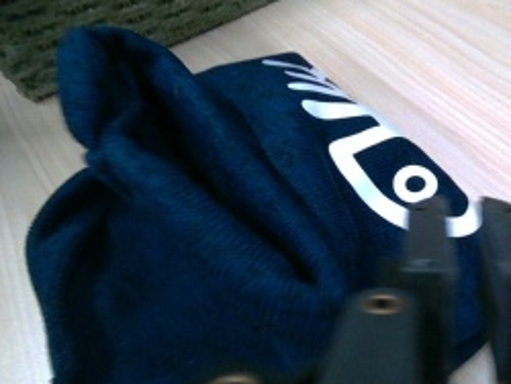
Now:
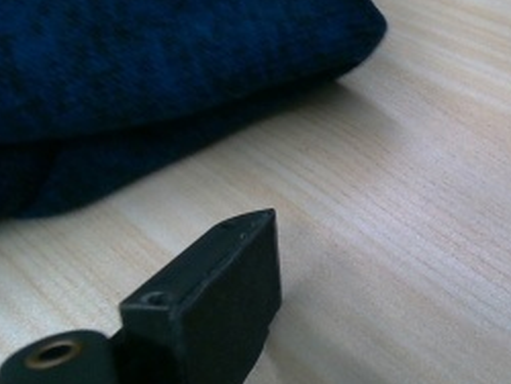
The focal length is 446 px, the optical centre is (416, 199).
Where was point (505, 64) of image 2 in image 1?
out of view
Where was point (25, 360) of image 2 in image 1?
on the gripper
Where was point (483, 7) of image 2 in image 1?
out of view
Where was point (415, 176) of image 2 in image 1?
out of view
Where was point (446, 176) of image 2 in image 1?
out of view
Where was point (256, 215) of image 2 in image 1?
on the gripper
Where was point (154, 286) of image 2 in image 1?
on the gripper
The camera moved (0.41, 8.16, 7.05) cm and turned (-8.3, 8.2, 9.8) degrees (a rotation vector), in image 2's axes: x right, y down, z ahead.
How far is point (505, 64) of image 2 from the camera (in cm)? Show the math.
In image 1: out of view, so can't triangulate
Depth by eye ≈ 13.8 cm
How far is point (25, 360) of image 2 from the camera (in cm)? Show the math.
In image 1: it moves with the camera, so can't triangulate
Depth by eye ≈ 5.0 cm
